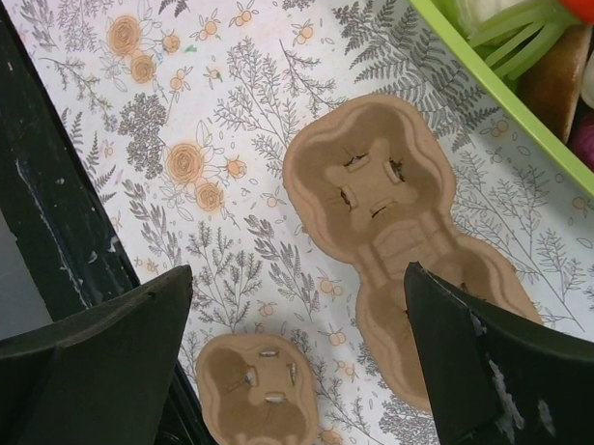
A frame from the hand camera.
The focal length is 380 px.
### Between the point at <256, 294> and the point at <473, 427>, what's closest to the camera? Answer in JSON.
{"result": "point at <473, 427>"}

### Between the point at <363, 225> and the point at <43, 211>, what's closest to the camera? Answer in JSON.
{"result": "point at <363, 225>"}

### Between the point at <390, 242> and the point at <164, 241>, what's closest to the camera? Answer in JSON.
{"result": "point at <390, 242>"}

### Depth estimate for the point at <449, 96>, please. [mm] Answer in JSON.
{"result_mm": 295}

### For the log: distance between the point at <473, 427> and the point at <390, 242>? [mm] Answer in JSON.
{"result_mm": 167}

